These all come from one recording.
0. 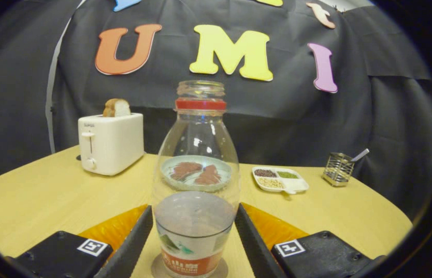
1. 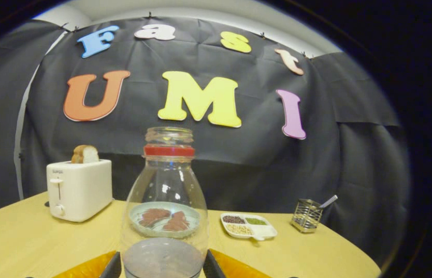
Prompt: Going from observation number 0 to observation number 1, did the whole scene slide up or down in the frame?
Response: Down

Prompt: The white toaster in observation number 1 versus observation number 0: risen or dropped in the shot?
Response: Dropped

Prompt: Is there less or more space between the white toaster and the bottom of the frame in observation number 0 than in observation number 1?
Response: More

